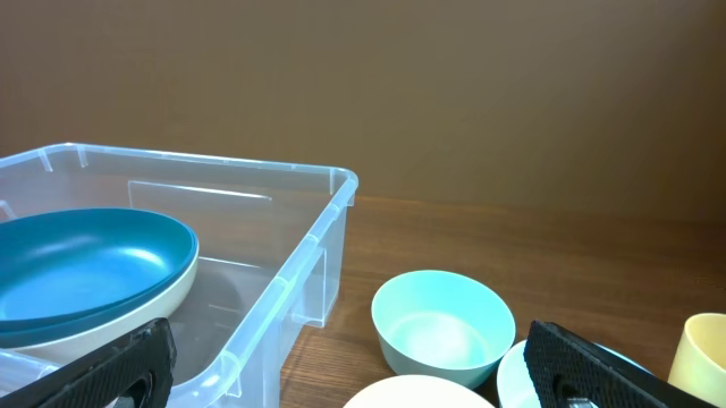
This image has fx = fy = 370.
**Question:** Estimate the position of the yellow cup with respect to the gripper's fingertips: three numbers x, y, z in cm, camera axes x right, y down, z forward.
**Answer:** 21.7, 7.6, 14.0

